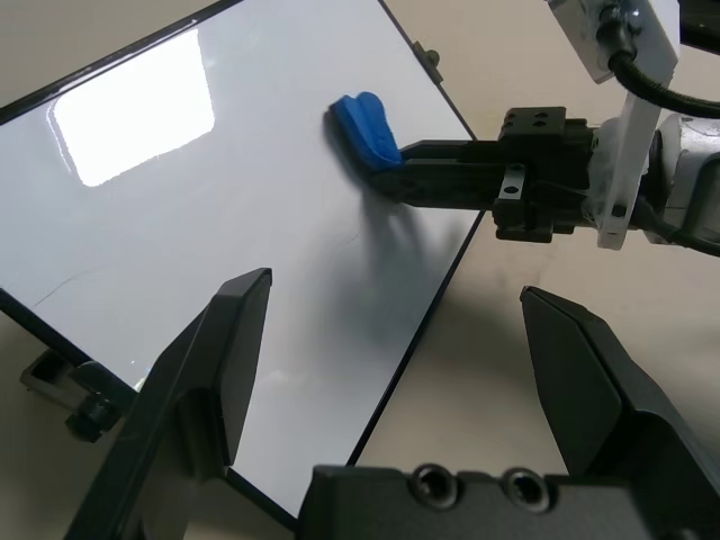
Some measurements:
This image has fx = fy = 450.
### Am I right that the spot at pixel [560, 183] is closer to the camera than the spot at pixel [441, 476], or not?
No

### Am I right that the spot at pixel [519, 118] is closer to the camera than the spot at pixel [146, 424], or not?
No

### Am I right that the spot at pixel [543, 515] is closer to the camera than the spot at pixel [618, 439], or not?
Yes

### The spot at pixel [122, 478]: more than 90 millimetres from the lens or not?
No

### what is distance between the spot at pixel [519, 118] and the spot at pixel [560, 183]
31 millimetres

